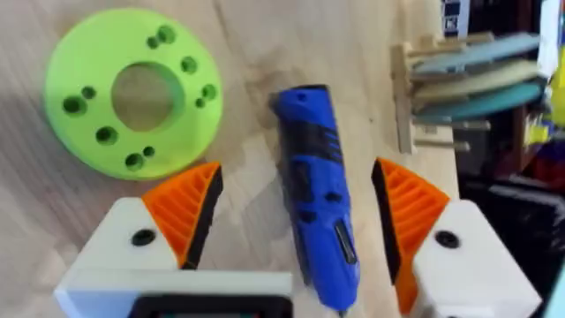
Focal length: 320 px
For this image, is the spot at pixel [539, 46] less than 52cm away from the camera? no
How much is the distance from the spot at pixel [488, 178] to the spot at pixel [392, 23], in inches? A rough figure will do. approximately 89in
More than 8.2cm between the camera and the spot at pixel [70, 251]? yes
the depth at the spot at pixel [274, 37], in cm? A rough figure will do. approximately 24cm
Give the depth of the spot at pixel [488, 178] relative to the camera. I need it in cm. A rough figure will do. approximately 220cm
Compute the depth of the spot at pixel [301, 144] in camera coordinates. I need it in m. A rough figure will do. approximately 0.24m
